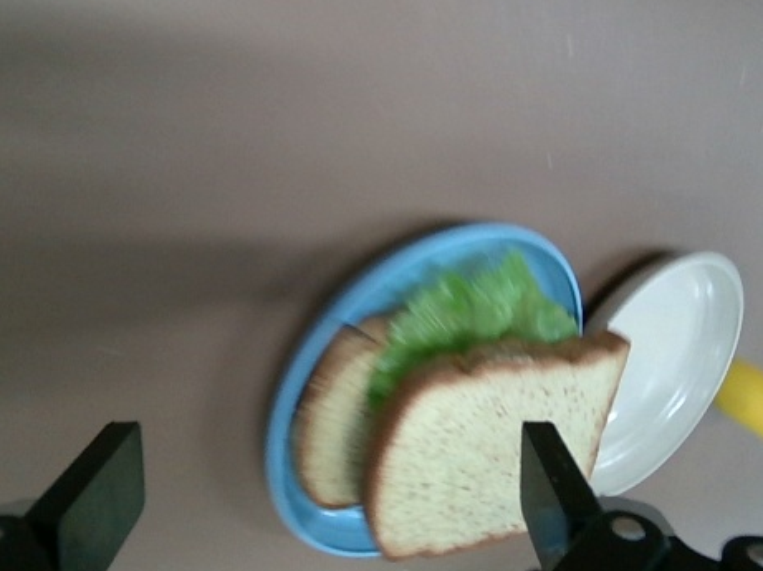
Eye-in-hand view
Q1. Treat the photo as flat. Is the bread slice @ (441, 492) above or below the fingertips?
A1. below

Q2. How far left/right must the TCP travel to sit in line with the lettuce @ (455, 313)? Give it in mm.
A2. right by 50 millimetres

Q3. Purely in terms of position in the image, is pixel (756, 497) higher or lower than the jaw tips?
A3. lower

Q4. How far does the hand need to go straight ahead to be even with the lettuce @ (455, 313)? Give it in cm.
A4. ~15.1 centimetres

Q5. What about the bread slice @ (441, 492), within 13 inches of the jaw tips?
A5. yes

